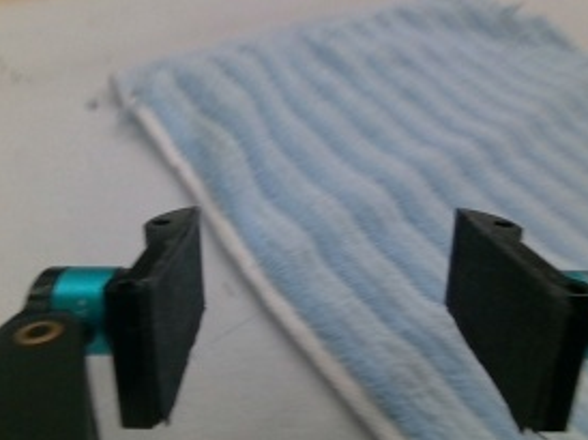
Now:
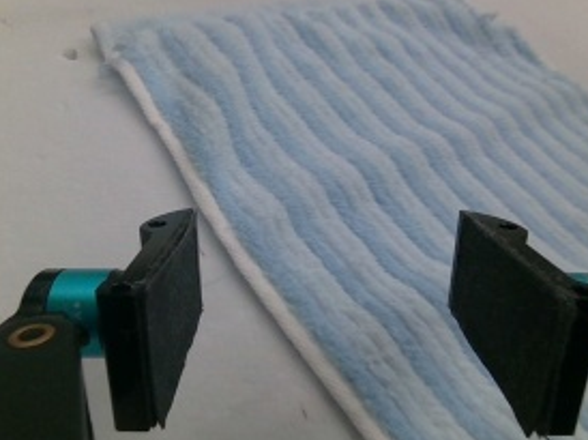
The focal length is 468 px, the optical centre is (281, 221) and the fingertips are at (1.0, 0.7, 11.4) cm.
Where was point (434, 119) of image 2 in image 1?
[464, 124]
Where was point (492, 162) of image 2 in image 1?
[531, 162]
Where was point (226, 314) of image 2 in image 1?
[258, 354]
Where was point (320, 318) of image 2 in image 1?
[356, 352]
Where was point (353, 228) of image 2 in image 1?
[384, 251]
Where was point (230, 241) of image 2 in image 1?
[257, 278]
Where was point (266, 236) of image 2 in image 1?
[294, 270]
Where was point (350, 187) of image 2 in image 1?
[379, 209]
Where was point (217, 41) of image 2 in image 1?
[233, 73]
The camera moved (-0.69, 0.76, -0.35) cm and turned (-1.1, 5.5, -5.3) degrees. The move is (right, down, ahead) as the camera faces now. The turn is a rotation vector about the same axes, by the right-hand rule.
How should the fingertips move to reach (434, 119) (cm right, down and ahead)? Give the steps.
Match in image 1: (464, 124)
Lens distortion: small
With the camera's turn undone = (464, 124) rotated by (1.1, -5.5, 5.3) degrees = (423, 133)
Disparity in y = 133 − 119 = 14 px
Pixels from centre = 133 − 221 = -88 px
Depth = (focal length × move down − pixels from centre × move ahead) / disparity = (468 × 0.76 − (-88) × (-0.35)) / 14 = (355.68 − 30.8) / 14 = 324.88 / 14 = 23.2 cm
Right of the camera = (x − centre x) × depth / focal length = (434 − 281) × 23.2 / 468 = 7.6 cm
Down from the camera = (y − centre y) × depth / focal length = (119 − 221) × 23.2 / 468 = -5.1 cm
Offset = (right, down, depth) − fingertips = (7.6, -5.1, 23.2) − (1.0, 0.7, 11.4) = (6.6, -5.8, 11.8) cm
Would closing now pinch that exact spot? no
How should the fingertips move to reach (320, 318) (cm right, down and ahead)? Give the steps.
Match in image 1: (356, 352)
Lens distortion: small
With the camera's turn undone = (356, 352) rotated by (1.1, -5.5, 5.3) degrees = (298, 345)
Disparity in y = 345 − 318 = 27 px
Pixels from centre = 345 − 221 = 124 px
Depth = (focal length × move down − pixels from centre × move ahead) / disparity = (468 × 0.76 − 124 × (-0.35)) / 27 = (355.68 − (-43.4)) / 27 = 399.08 / 27 = 14.8 cm
Right of the camera = (x − centre x) × depth / focal length = (320 − 281) × 14.8 / 468 = 1.2 cm
Down from the camera = (y − centre y) × depth / focal length = (318 − 221) × 14.8 / 468 = 3.1 cm
Offset = (right, down, depth) − fingertips = (1.2, 3.1, 14.8) − (1.0, 0.7, 11.4) = (0.2, 2.4, 3.4) cm
Would closing now pinch that exact spot? no
